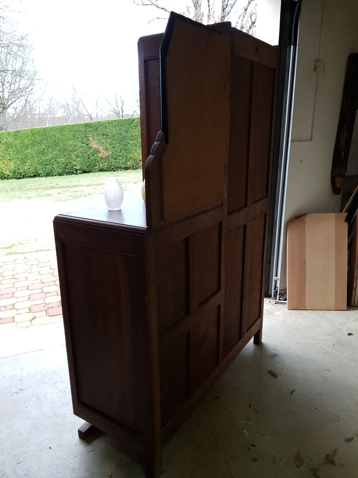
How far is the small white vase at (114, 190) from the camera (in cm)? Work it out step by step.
Endpoints: (113, 174), (113, 210)
Physical size ≈ 15.6 cm
Size in the image = 210 - 174 = 36 px
Focal length ≈ 360 px
Depth = focal length * physical size / size in the image = 360 * 15.6 / 36 = 156.0 cm
